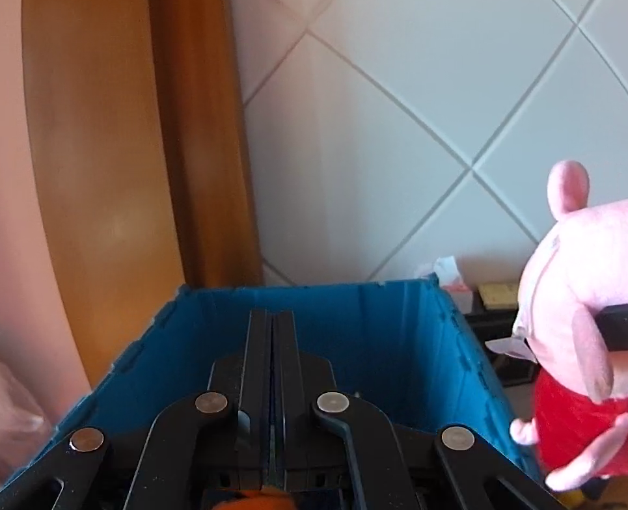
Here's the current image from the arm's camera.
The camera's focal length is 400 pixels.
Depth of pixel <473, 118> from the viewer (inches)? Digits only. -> 28.1
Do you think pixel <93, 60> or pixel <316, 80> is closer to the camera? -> pixel <93, 60>
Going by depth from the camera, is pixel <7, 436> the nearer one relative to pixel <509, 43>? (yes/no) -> No
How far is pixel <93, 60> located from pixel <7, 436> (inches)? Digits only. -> 39.0
